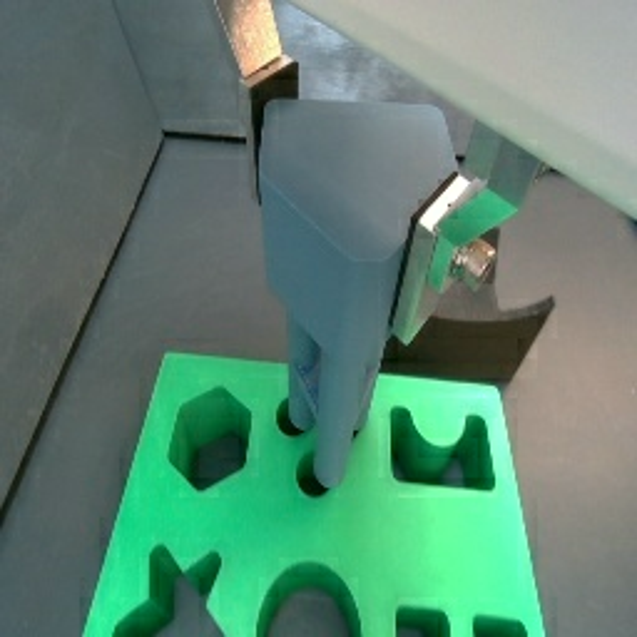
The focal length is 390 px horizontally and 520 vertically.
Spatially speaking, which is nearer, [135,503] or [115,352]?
[135,503]

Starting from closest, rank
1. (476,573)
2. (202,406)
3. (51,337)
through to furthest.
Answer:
(476,573)
(202,406)
(51,337)

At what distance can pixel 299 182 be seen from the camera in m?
0.134

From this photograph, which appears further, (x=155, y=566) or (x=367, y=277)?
(x=155, y=566)

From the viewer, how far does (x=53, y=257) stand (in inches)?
12.98

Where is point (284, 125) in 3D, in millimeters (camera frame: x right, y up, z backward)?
(-10, 54, -143)

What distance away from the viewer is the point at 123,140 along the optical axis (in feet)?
1.415

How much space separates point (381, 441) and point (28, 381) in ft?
0.867

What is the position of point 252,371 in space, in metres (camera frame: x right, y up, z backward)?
(-0.040, -0.026, -0.266)

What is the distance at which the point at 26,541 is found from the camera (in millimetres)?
259

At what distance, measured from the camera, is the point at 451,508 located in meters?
0.224

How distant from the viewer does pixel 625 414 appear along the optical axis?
0.310m

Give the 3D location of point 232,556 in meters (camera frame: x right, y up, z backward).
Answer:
(-0.043, -0.096, -0.211)

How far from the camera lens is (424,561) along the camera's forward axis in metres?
0.211

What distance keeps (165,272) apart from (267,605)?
25.4cm

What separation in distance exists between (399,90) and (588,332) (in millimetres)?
279

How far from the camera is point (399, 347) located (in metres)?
0.307

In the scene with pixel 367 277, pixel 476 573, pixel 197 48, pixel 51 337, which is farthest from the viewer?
pixel 197 48

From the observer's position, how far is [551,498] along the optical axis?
0.277m

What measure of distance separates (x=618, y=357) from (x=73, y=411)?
45.7cm

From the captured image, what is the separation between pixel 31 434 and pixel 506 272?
424 mm

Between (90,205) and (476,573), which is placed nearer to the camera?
(476,573)
